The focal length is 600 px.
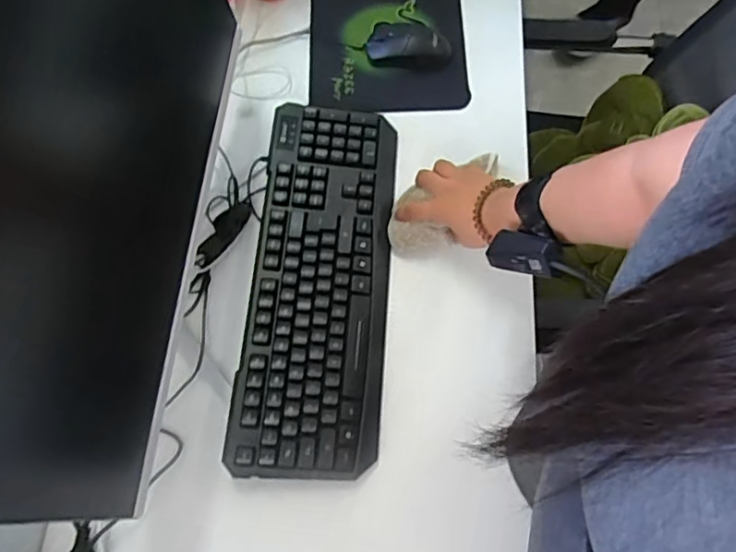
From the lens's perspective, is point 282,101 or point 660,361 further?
point 282,101

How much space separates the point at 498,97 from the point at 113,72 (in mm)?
516

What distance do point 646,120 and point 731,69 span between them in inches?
5.50

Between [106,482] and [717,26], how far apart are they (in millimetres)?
1052

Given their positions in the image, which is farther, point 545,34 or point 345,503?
point 545,34

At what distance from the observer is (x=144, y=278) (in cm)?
89.1

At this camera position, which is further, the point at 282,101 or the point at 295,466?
the point at 282,101

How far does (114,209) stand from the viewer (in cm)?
86.3

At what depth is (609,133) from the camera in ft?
3.059

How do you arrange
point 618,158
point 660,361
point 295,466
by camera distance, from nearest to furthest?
point 660,361 → point 618,158 → point 295,466

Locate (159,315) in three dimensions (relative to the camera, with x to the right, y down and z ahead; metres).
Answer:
(-0.304, 0.057, 0.900)

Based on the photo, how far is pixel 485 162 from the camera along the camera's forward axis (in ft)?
2.384

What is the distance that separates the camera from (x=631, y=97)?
0.969m

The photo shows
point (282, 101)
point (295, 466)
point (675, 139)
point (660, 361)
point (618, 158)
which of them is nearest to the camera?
point (660, 361)

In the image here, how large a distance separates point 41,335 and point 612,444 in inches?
30.87

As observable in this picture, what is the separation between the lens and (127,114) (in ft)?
2.743

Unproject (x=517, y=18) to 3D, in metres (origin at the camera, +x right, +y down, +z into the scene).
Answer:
(0.222, -0.380, 0.867)

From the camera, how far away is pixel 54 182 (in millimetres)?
822

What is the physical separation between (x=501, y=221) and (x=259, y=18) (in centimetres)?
49.9

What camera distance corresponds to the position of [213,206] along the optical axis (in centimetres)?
72.4

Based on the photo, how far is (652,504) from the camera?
0.229 metres

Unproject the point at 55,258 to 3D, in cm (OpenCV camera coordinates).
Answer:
(-42.1, -2.3, 84.4)

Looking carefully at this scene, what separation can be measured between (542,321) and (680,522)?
1.850 ft
